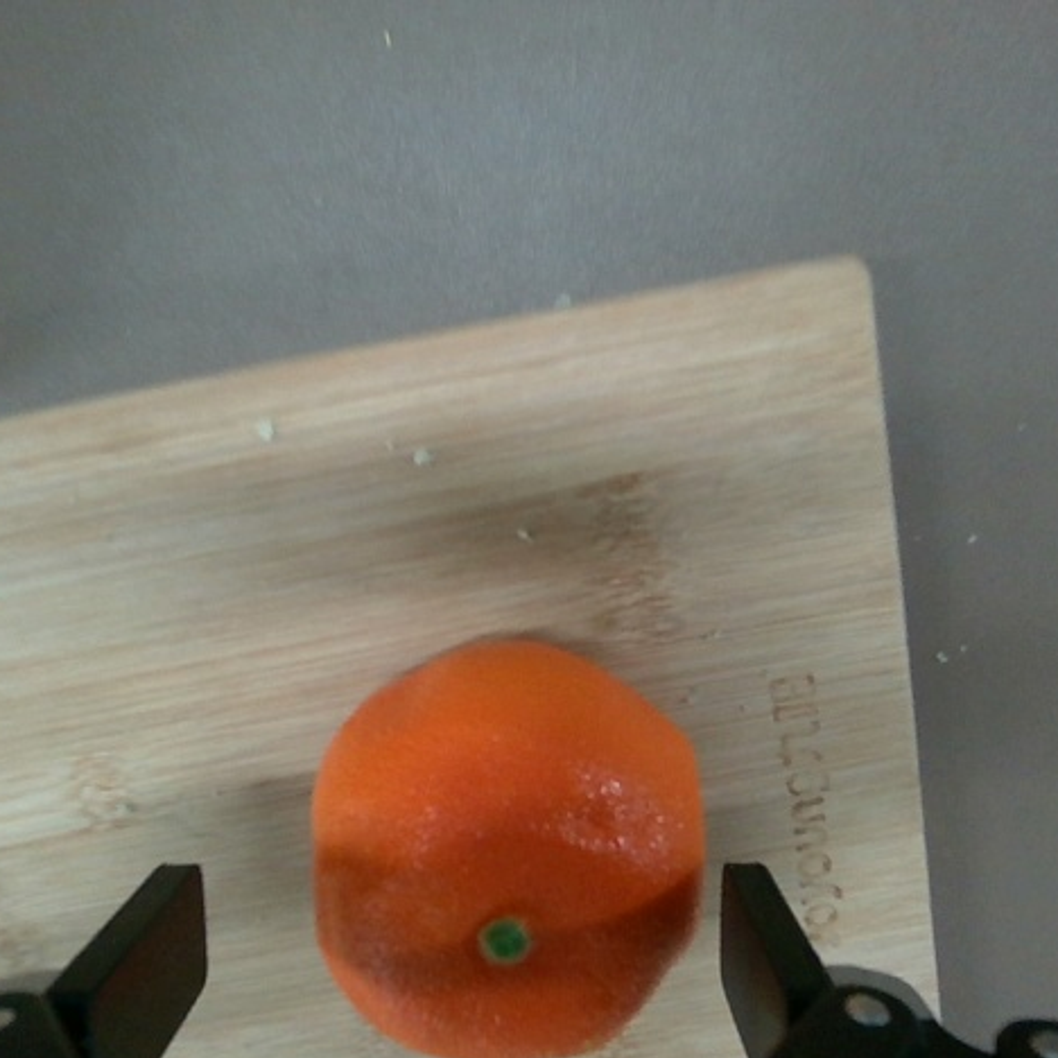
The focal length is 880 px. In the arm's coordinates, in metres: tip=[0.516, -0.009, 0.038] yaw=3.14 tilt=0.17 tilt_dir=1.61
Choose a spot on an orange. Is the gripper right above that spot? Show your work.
Orange: pixel (509, 812)
Going straight down, the gripper lands at: (465, 883)
Error right in the picture: about 0.009 m
Error up in the picture: about 0.027 m
Picture right, in the arm's axes = (cos(yaw), sin(yaw)) = (cos(3.14), sin(3.14)) = (-1.000, 0.002)
Picture up, in the arm's axes = (-sin(yaw), cos(yaw)) = (-0.002, -1.000)
Move = error right * picture right + error up * picture up = 0.009 * (-1.000, 0.002) + 0.027 * (-0.002, -1.000) = (-0.009, -0.027) m
Target = tip + move = (0.516, -0.009) + (-0.009, -0.027) = (0.507, -0.036) m
Distance to move = sqrt((-0.009)^2 + (-0.027)^2) = 0.028 m
Lined up (within 0.02 m)? 0.028 >= 0.02, so no
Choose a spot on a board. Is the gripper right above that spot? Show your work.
Board: pixel (89, 627)
Going straight down, the gripper lands at: (465, 883)
Error right in the picture: about -0.078 m
Error up in the picture: about 0.042 m
Picture right, in the arm's axes = (cos(yaw), sin(yaw)) = (cos(3.14), sin(3.14)) = (-1.000, 0.002)
Picture up, in the arm's axes = (-sin(yaw), cos(yaw)) = (-0.002, -1.000)
Move = error right * picture right + error up * picture up = -0.078 * (-1.000, 0.002) + 0.042 * (-0.002, -1.000) = (0.078, -0.042) m
Target = tip + move = (0.516, -0.009) + (0.078, -0.042) = (0.594, -0.051) m
Distance to move = sqrt(0.078^2 + (-0.042)^2) = 0.089 m
Lined up (within 0.02 m)? 0.089 >= 0.02, so no
